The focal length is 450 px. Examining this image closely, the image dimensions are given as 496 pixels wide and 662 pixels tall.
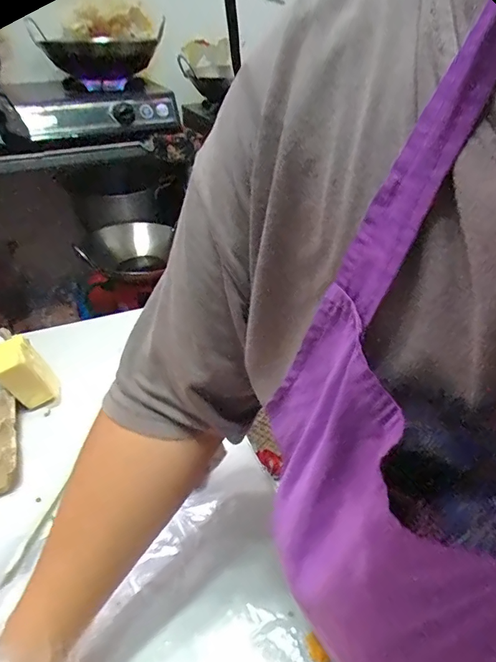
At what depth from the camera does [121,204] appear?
127.6 centimetres

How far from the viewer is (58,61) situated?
115.3 cm

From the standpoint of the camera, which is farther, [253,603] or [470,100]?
[253,603]

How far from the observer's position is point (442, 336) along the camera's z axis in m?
0.17

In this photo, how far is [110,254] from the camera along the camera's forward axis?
4.358 feet

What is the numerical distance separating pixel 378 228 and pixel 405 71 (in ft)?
0.20

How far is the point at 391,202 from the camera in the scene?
180mm

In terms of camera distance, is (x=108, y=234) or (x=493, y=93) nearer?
(x=493, y=93)

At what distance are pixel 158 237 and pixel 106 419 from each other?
1120mm

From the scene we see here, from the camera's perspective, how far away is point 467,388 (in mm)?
173

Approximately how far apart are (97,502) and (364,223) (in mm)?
260

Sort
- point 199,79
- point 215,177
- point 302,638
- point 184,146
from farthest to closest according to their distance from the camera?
point 199,79 > point 184,146 > point 302,638 > point 215,177

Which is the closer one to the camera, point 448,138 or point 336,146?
point 448,138

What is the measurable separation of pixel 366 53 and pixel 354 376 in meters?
0.14

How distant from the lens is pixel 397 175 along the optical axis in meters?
0.18

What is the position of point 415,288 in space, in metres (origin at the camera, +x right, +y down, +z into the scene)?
(0.067, -0.017, 0.180)

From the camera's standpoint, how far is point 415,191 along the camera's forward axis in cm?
17.2

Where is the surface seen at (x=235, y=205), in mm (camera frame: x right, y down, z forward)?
(-7, -68, 243)

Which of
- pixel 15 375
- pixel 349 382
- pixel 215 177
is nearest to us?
pixel 349 382

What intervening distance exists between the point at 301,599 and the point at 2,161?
3.848 feet

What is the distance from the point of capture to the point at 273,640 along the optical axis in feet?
1.31

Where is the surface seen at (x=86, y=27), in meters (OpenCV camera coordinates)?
(-0.488, -0.920, 1.363)

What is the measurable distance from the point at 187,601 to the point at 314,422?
0.32 metres
